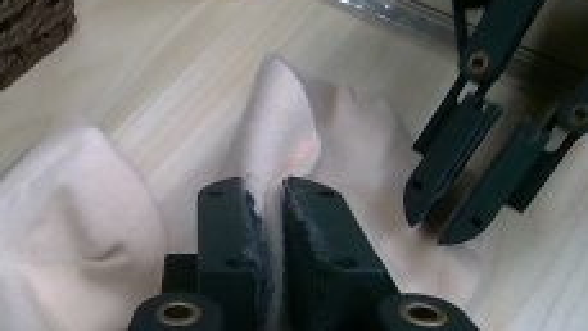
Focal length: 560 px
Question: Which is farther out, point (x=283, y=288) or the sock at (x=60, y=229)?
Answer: sock at (x=60, y=229)

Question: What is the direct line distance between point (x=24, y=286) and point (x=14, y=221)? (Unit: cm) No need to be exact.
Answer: 2

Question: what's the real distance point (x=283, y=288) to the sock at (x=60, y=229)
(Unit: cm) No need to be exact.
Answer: 9

